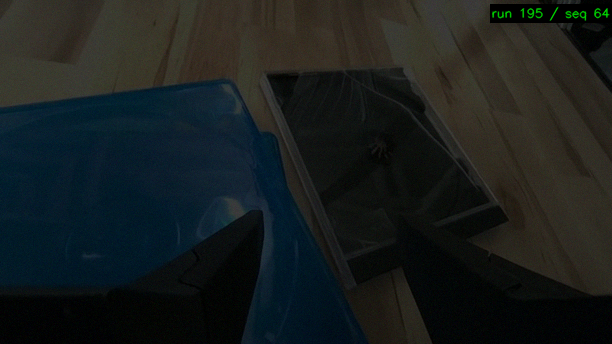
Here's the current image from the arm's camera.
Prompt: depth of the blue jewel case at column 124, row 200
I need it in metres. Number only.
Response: 0.137

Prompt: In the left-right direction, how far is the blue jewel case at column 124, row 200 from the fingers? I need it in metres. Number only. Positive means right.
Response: -0.092

